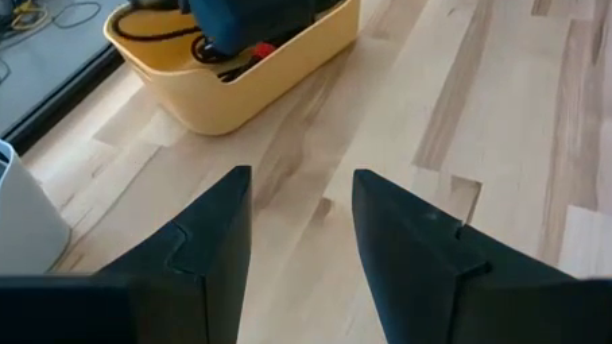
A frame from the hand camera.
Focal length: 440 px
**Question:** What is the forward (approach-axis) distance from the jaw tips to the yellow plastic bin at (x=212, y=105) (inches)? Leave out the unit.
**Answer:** 7.7

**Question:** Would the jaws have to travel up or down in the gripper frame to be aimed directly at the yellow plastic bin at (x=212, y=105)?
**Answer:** down

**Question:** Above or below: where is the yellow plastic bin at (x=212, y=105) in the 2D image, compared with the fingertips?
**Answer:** above

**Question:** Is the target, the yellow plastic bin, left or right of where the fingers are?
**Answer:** left

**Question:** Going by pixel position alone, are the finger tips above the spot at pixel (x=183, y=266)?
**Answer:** yes

